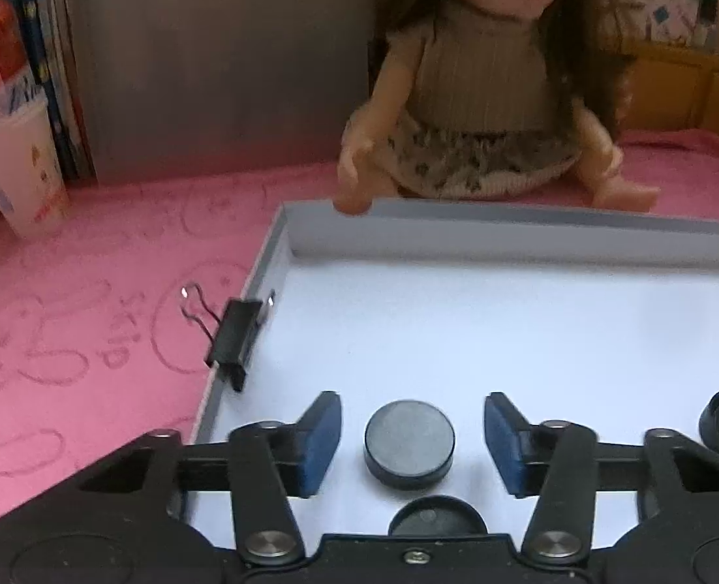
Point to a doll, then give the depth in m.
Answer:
(484,76), 0.276 m

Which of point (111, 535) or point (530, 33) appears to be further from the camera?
point (530, 33)

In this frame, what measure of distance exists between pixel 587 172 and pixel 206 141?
0.276 meters

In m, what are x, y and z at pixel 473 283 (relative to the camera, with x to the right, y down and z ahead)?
(0.058, -0.004, 0.245)

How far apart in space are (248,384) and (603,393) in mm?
154

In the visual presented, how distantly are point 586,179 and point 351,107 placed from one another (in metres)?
0.178

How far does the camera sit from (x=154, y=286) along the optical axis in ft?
0.861

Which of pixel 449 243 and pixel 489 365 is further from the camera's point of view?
pixel 449 243

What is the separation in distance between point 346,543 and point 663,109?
0.456 metres

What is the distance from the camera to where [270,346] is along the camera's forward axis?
0.219 metres

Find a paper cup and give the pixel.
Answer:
(4,115)

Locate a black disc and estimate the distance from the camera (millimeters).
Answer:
[410,443], 171 millimeters

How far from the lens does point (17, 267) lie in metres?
0.288

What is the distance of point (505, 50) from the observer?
26.3 cm

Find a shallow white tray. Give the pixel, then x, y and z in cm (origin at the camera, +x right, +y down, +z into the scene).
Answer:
[523, 213], at (8.5, -4.1, 24.1)

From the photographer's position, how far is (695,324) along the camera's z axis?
0.701 feet

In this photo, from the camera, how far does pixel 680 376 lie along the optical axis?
0.629 feet

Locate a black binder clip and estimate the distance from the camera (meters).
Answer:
(233,334), 0.185 meters

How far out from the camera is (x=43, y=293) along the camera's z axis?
264 millimetres

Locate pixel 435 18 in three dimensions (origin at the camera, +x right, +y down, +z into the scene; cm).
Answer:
(4.3, -16.8, 26.3)

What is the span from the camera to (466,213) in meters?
0.245

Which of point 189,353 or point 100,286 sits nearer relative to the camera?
point 189,353
